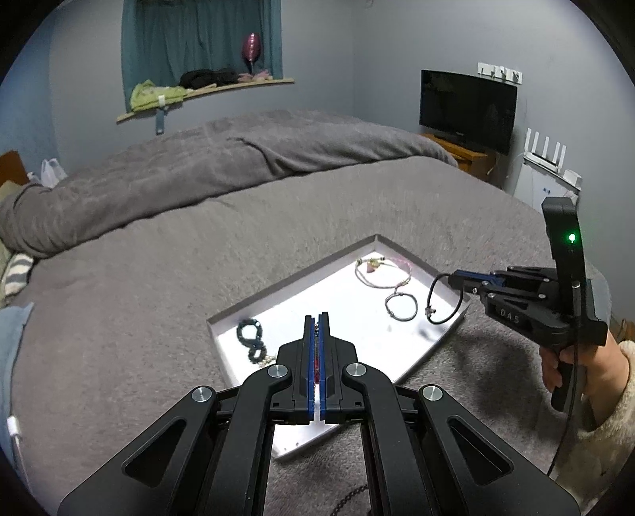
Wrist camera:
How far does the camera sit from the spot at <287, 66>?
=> about 171.2 cm
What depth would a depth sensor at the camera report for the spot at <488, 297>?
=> about 17.1 cm
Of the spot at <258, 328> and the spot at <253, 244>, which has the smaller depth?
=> the spot at <258, 328>
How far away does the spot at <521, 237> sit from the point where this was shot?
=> about 41.8 cm
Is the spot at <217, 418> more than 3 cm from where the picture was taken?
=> yes
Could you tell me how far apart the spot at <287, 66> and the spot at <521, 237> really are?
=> about 229.7 cm
